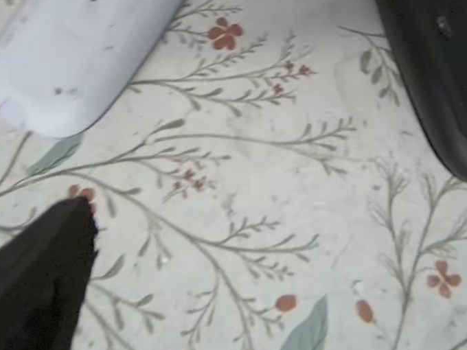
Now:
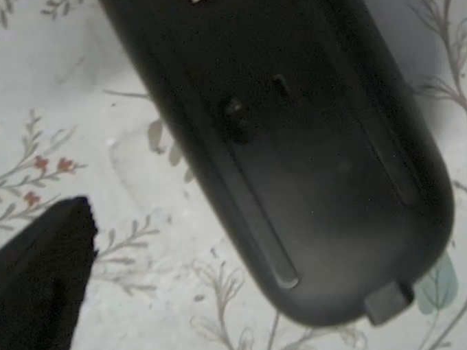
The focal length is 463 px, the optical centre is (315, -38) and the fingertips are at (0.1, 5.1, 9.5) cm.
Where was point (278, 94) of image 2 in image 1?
out of view
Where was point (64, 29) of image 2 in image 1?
out of view
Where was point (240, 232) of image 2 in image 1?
[436, 106]
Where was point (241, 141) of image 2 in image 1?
[446, 39]
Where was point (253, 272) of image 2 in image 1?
[438, 143]
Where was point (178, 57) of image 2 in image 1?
out of view
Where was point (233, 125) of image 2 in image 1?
[440, 31]
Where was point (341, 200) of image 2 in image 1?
out of view
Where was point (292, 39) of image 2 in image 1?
out of view
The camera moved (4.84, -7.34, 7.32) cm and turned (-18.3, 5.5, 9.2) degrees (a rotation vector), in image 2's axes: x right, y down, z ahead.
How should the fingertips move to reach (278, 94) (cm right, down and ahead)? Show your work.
In image 1: out of view, so can't triangulate
Estimated depth: about 10.6 cm
Right of the camera: about -0.9 cm
Down from the camera: about 2.8 cm
From the fingertips = (right, down, depth) - fingertips = (-0.9, 2.8, 10.6) - (0.1, 5.1, 9.5) = (-1.0, -2.3, 1.1) cm
Would closing now pinch that exact spot? no
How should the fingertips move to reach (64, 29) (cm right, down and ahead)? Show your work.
In image 1: out of view, so can't triangulate
Estimated depth: about 12.8 cm
Right of the camera: about -6.9 cm
Down from the camera: about 1.7 cm
From the fingertips = (right, down, depth) - fingertips = (-6.9, 1.7, 12.8) - (0.1, 5.1, 9.5) = (-7.0, -3.4, 3.3) cm
Would closing now pinch that exact spot? no
